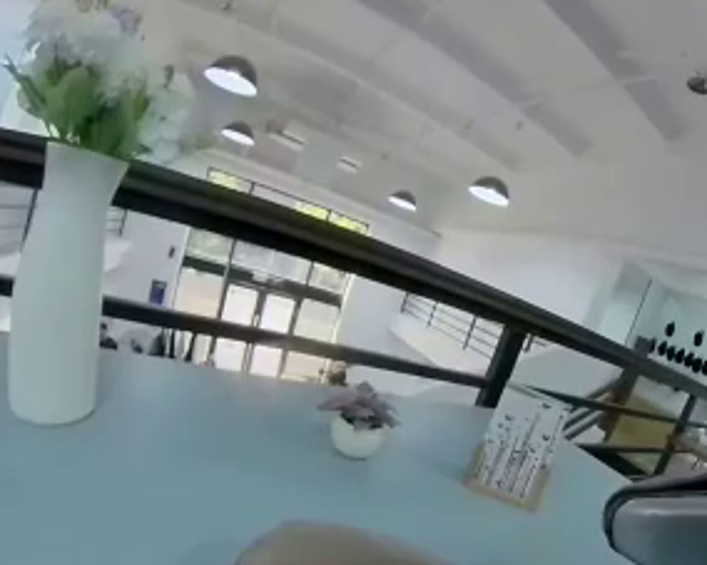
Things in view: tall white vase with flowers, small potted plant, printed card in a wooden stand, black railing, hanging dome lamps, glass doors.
- What distance separates point column 377, row 53 from the small pot at column 362, row 436? In metres, please. Reply in plain English.
- It comes to 5.48 m.
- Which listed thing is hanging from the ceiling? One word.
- Lamps
- How far away from the viewer does point column 414, row 230 sit? In metres, please. Reply in plain English.
- Its depth is about 7.08 m.
- Give an estimate of the distance between point column 685, row 138 and point column 280, row 399. In metres, please. Reply in plain English.
- It comes to 4.93 m.
- In this picture, how far from the camera is the small pot at column 362, row 436? In metres, please. Reply in plain English.
- Depth: 0.41 m.
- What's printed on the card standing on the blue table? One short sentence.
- It has dark text and small dark marks on a white background.
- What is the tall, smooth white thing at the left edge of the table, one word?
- Vase
